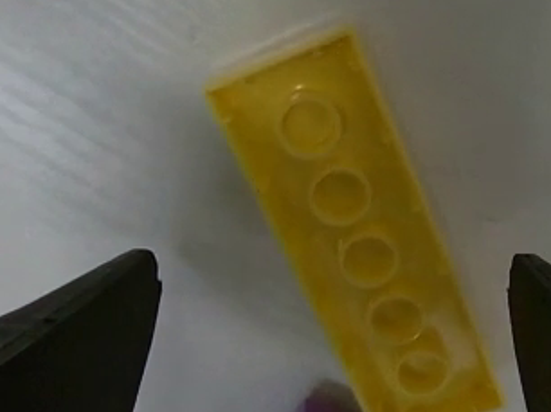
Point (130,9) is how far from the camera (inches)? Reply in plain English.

From the viewpoint of this photo, point (130,9) is 5.6 inches away.

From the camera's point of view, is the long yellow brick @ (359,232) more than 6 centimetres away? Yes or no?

Yes

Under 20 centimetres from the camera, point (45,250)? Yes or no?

Yes

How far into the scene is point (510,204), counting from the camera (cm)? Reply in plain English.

Point (510,204) appears at a camera distance of 15.3 centimetres.

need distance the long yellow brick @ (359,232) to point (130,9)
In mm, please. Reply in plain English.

The direct distance between the long yellow brick @ (359,232) and point (130,9) works out to 64 millimetres.

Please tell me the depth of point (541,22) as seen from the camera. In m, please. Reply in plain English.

The distance between the lens and point (541,22) is 0.136 metres.

